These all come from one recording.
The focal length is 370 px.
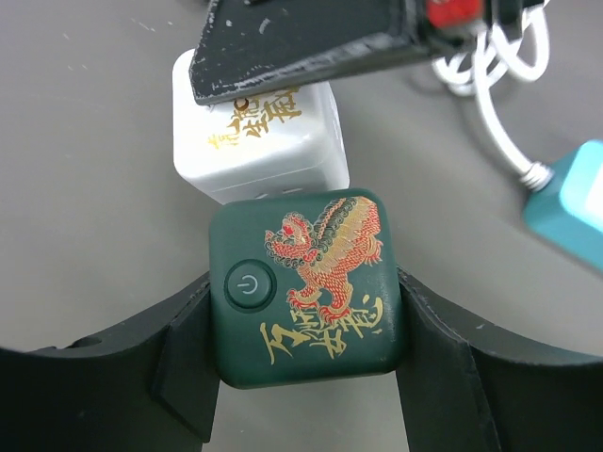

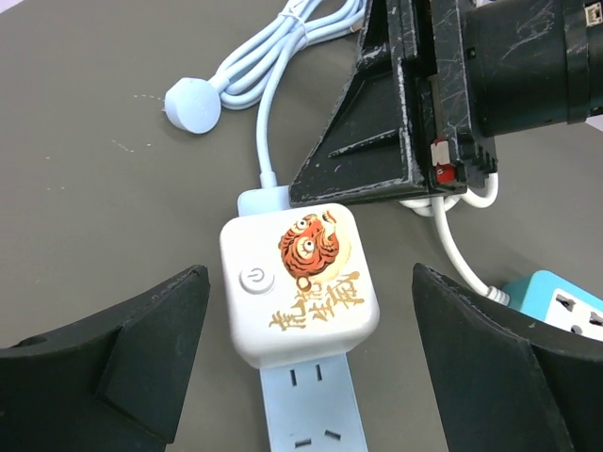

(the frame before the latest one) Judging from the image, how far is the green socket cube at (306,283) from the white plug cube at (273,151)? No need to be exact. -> 0.05 meters
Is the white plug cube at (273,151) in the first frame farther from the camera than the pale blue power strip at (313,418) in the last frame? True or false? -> False
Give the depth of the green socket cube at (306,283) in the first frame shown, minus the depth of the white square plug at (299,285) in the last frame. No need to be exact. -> -0.03 meters
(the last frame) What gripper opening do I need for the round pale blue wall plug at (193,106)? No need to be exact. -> 0.04 meters
